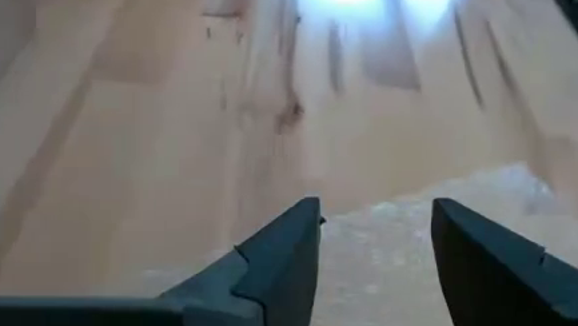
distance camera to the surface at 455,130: 294 millimetres
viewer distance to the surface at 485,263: 72 millimetres
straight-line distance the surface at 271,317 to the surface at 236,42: 300 millimetres
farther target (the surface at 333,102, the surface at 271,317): the surface at 333,102
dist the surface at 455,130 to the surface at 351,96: 78 millimetres
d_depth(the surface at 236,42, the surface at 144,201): 94 millimetres
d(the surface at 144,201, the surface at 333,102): 137 millimetres
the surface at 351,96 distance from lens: 303 millimetres
